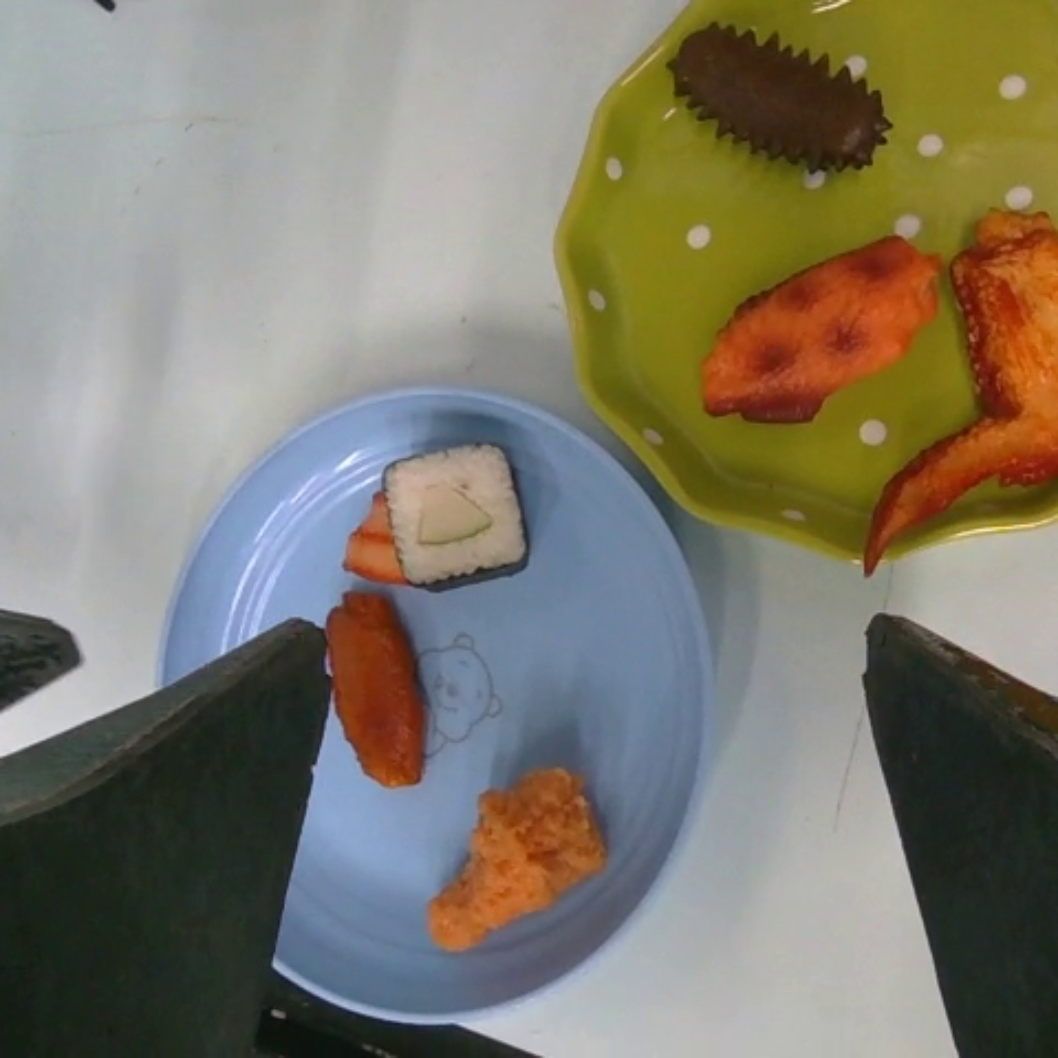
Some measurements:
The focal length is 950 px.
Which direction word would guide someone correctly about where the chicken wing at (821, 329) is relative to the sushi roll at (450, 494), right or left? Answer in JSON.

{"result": "right"}

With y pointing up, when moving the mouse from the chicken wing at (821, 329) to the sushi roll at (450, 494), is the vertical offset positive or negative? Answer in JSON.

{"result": "negative"}

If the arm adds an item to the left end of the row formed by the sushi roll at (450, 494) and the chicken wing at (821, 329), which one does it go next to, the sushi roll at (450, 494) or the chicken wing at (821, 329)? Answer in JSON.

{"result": "the sushi roll"}

